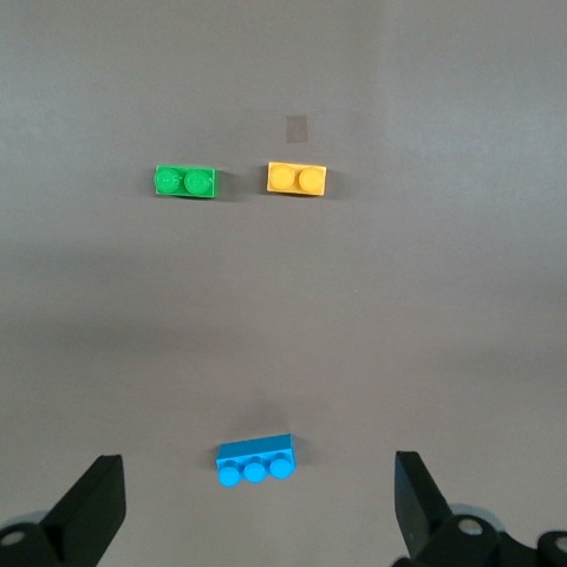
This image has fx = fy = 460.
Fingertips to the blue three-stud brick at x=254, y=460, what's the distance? Around 433 mm to the blue three-stud brick at x=254, y=460.
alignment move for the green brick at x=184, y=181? Move the gripper 102 mm left and 147 mm up.
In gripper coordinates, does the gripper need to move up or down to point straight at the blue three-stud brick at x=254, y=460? In gripper coordinates, pointing straight at the blue three-stud brick at x=254, y=460 requires the gripper to move down.
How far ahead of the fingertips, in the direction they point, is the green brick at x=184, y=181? About 334 mm, forward only.
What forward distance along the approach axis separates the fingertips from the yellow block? The yellow block is 345 mm ahead.
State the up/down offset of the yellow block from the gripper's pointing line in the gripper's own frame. Estimate: 151 mm up.
